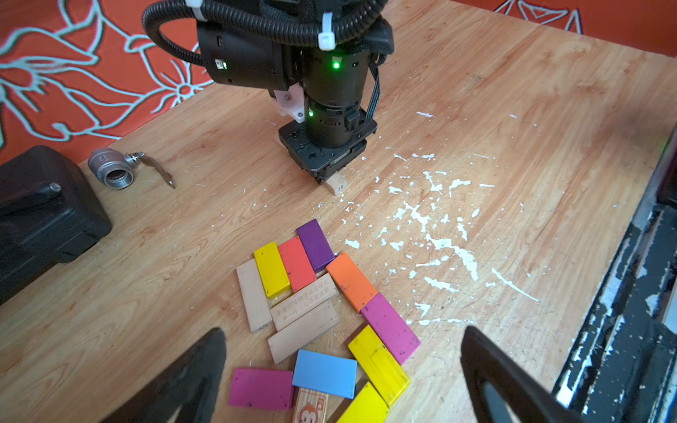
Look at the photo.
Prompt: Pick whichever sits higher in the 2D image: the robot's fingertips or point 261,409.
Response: The robot's fingertips are higher in the 2D image.

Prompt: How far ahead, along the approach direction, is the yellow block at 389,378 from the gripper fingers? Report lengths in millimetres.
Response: About 67 millimetres.

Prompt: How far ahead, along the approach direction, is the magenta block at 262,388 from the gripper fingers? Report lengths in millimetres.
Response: About 67 millimetres.

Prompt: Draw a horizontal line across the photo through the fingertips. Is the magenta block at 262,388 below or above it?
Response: In the photo, the magenta block at 262,388 is below the fingertips.

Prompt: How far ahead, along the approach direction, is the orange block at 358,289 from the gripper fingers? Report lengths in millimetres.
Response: About 134 millimetres.

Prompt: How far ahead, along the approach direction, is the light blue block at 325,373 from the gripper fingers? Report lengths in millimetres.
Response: About 73 millimetres.

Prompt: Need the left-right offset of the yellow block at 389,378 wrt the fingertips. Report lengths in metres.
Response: It comes to 0.043 metres right.

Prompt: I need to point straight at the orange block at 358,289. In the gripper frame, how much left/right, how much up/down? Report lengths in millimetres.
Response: Aligning the claw with the orange block at 358,289 in the end effector's frame takes 18 millimetres right and 111 millimetres down.

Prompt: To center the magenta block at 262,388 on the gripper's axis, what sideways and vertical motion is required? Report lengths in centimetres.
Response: Move the gripper 7.8 centimetres left and 16.5 centimetres down.

